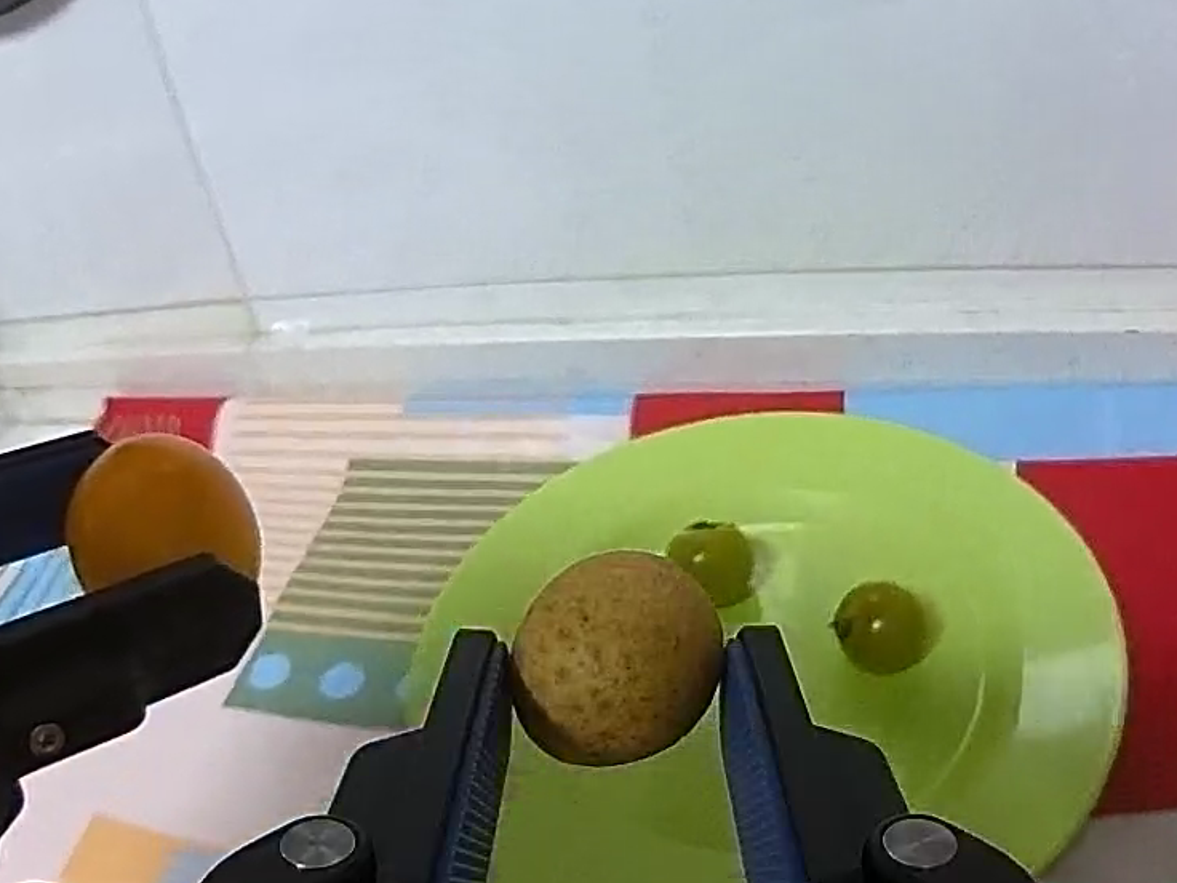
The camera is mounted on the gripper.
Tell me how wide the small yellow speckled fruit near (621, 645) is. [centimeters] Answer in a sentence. The small yellow speckled fruit near (621, 645) is roughly 2.5 centimeters across.
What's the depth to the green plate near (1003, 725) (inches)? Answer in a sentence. Seen from the camera, the green plate near (1003, 725) lies at a depth of 9.9 inches.
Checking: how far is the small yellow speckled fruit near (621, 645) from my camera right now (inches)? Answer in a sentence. The distance from the camera to the small yellow speckled fruit near (621, 645) is 4.3 inches.
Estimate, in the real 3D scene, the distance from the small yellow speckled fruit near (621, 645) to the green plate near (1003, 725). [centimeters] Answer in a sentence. The direct distance between the small yellow speckled fruit near (621, 645) and the green plate near (1003, 725) works out to 18.9 centimeters.
